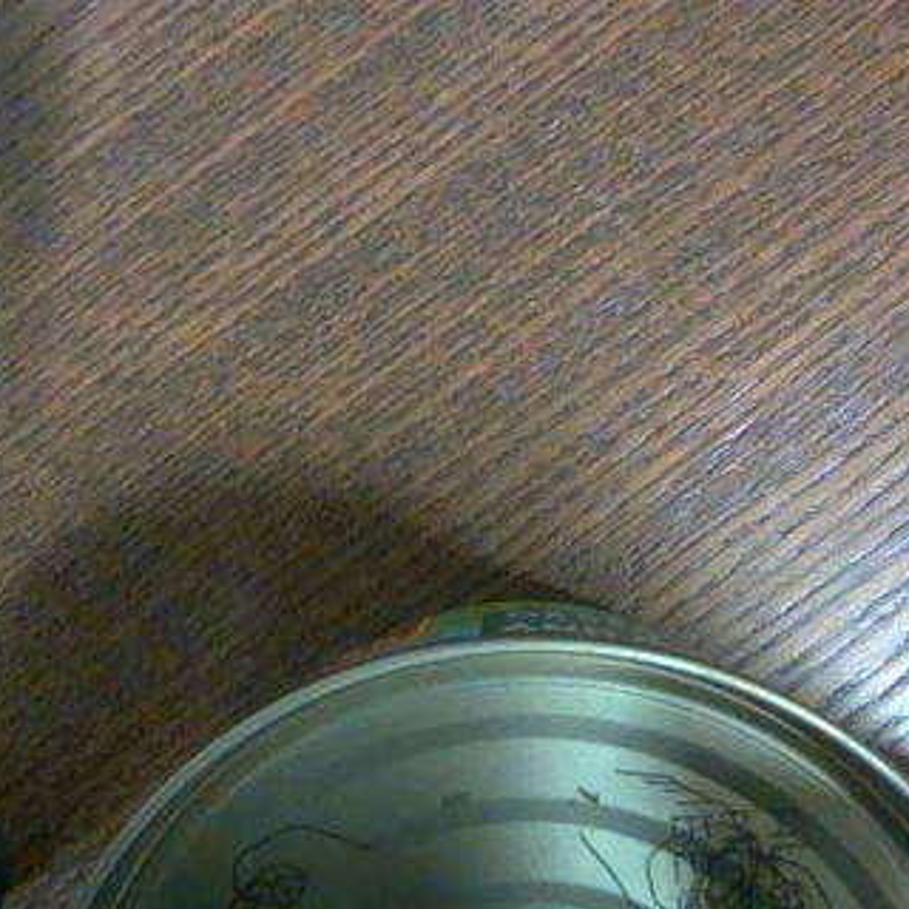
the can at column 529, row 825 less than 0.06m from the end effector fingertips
Yes.

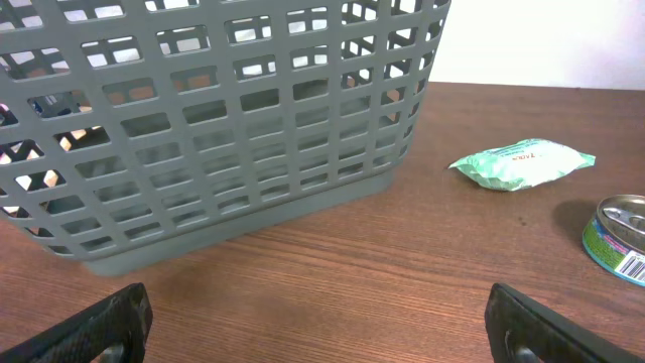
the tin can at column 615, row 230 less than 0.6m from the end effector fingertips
Yes.

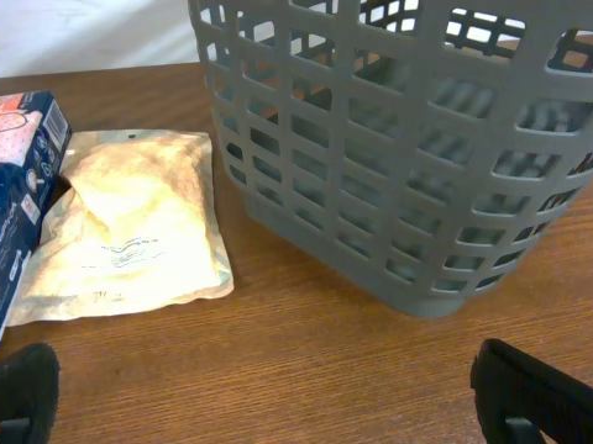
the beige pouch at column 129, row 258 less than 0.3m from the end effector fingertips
Yes.

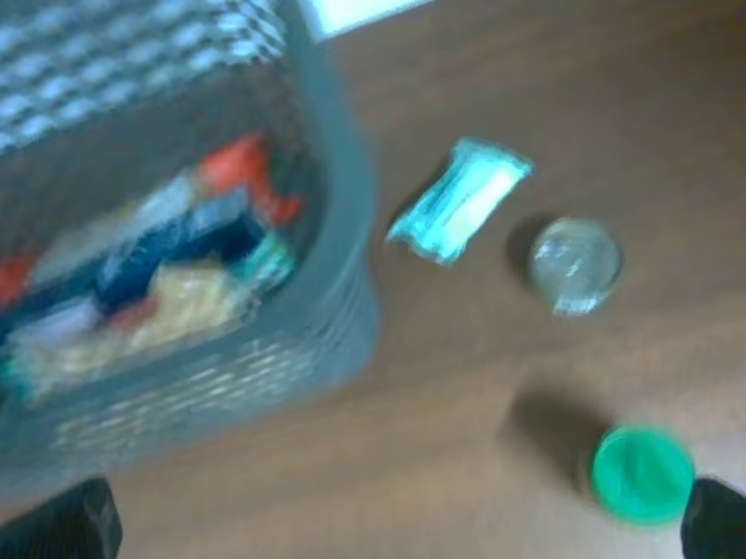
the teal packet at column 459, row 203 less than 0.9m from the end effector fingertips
Yes.

